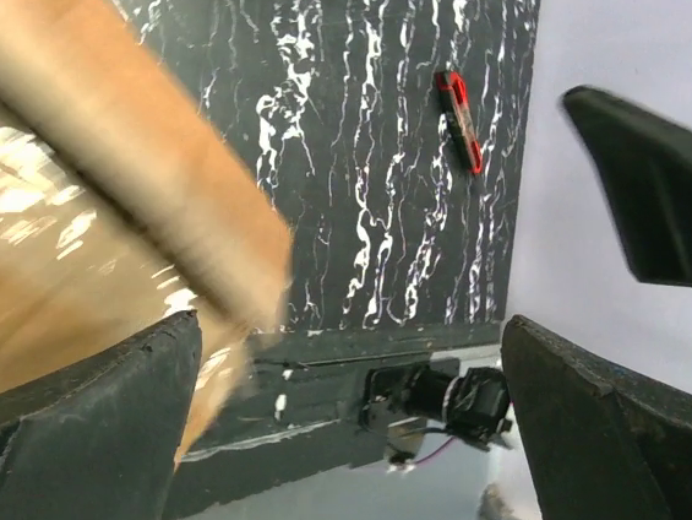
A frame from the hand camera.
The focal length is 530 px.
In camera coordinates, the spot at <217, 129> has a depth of 44.1 cm.
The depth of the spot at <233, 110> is 45.1 cm.
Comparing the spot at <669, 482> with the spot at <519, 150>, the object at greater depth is the spot at <519, 150>.
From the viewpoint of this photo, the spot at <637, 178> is 18.6 cm away.
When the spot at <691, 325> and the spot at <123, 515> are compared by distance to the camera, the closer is the spot at <123, 515>.
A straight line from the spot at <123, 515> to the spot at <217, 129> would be 37.9 cm long.
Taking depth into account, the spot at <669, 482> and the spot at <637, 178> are 14.5 cm apart.
